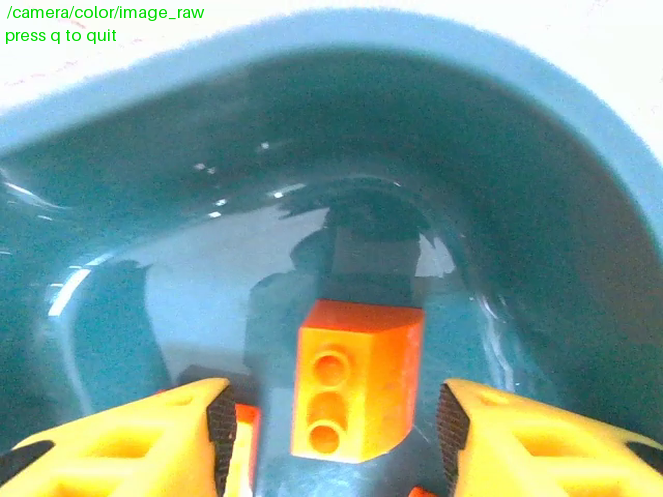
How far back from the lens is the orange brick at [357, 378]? 9.1 centimetres.
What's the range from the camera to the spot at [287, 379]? 12.3 centimetres.
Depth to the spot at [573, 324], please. 8.0 centimetres.
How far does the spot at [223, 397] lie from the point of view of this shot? 8.6 centimetres.
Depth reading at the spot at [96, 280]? 12.1 centimetres.
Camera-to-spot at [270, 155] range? 9.5 centimetres.
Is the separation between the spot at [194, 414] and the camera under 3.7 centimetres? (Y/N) N.
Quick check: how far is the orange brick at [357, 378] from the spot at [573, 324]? 4.6 centimetres.
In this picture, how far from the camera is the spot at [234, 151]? 8.6 centimetres.
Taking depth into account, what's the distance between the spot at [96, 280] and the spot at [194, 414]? 7.1 centimetres.
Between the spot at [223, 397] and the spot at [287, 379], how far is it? 3.9 centimetres.
